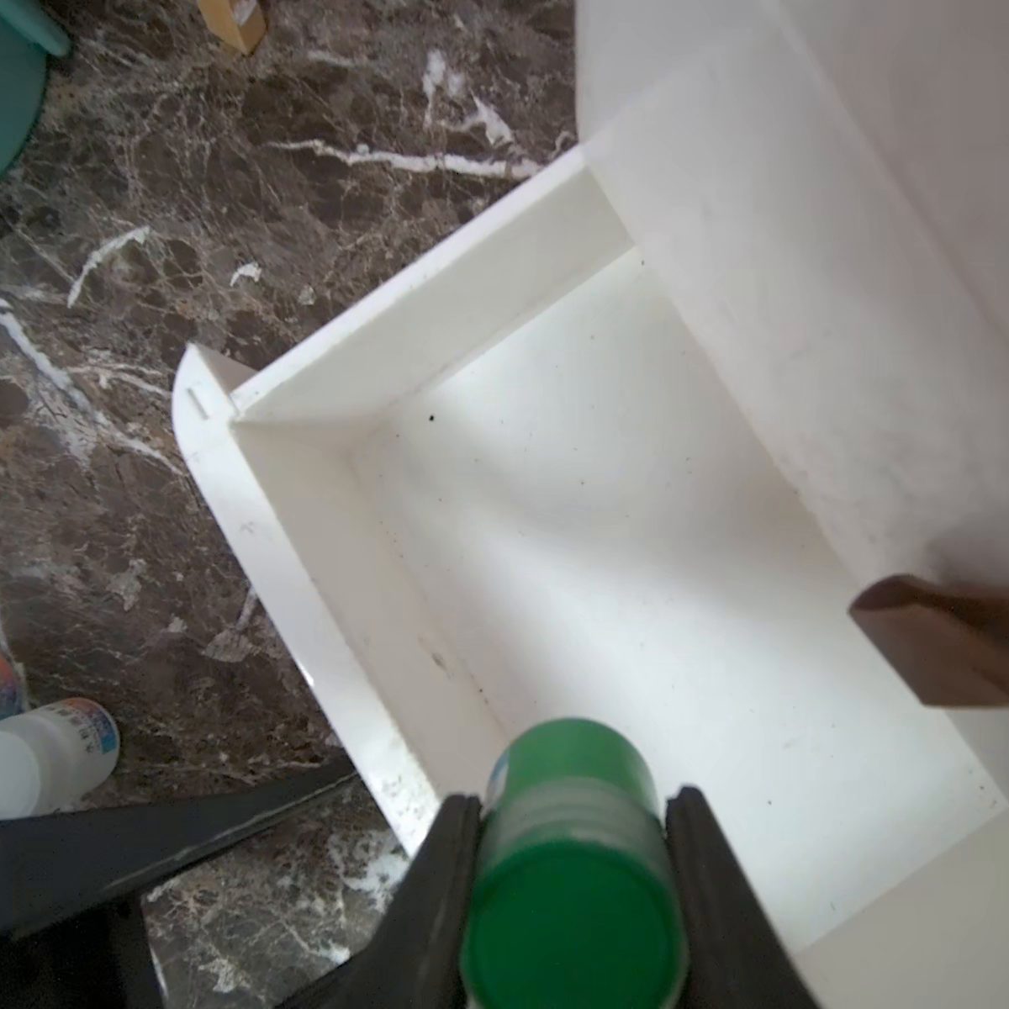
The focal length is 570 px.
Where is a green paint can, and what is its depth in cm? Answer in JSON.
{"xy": [573, 937], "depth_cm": 7.2}
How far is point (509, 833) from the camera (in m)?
0.076
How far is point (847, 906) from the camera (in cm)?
20.5
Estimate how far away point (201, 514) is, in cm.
21.6
